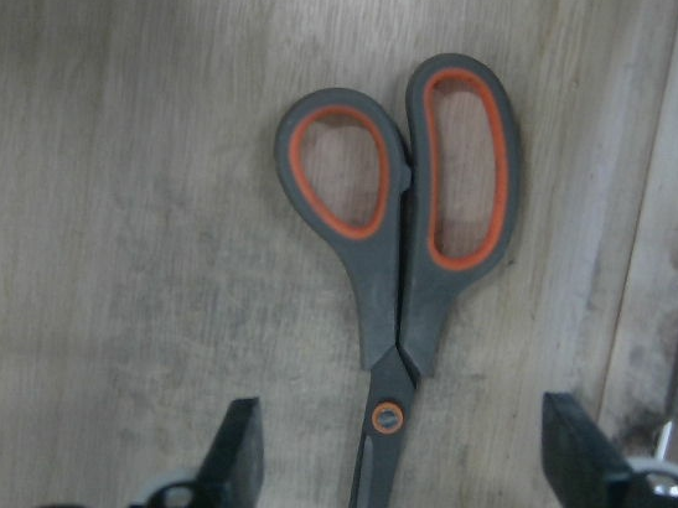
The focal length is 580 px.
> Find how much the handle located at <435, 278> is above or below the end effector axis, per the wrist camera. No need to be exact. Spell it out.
up three centimetres
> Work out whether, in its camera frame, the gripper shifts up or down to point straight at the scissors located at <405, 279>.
up
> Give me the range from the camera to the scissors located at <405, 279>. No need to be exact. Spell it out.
nineteen centimetres
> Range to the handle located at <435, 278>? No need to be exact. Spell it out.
nineteen centimetres
